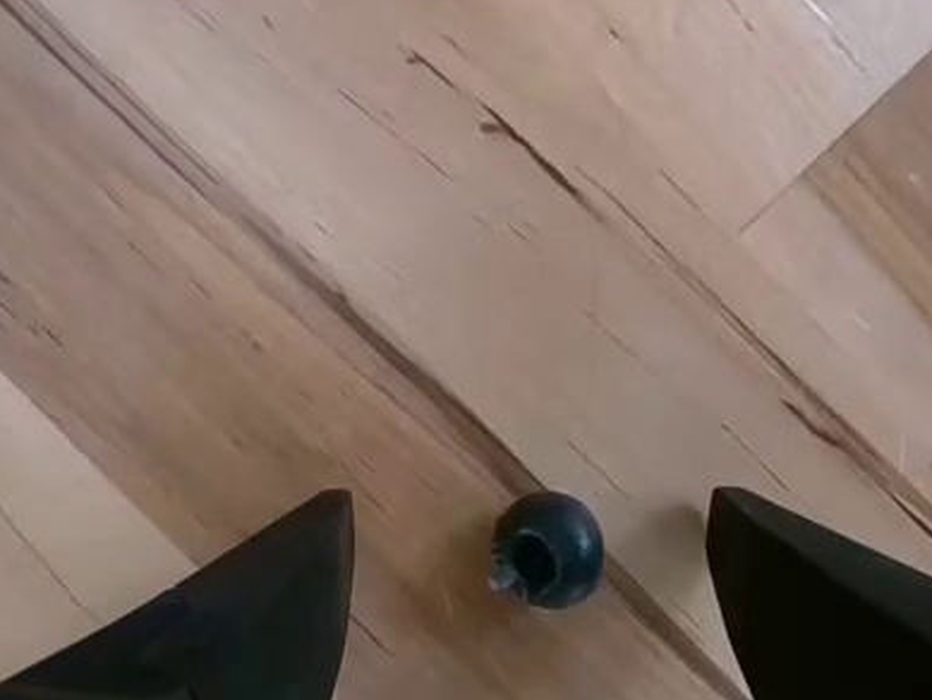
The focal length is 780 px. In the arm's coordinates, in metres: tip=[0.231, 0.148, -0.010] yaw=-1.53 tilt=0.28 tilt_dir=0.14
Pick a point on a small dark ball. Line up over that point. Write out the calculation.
Small dark ball: pixel (547, 550)
Going straight down, the gripper lands at: (544, 520)
Gap right in the image: about -0.001 m
Gap up in the image: about -0.002 m
Image right, in the arm's axes = (cos(yaw), sin(yaw)) = (cos(-1.53), sin(-1.53)) = (0.041, -0.999)
Image up, in the arm's axes = (-sin(yaw), cos(yaw)) = (0.999, 0.041)
Move = gap right * image right + gap up * image up = -0.001 * (0.041, -0.999) + (-0.002) * (0.999, 0.041) = (-0.002, 0.001) m
New position = tip + move = (0.231, 0.148) + (-0.002, 0.001) = (0.229, 0.149) m
Length of the move = sqrt((-0.002)^2 + 0.001^2) = 0.002 m
Already lined up (within 0.02 m)? 0.002 < 0.02, so yes
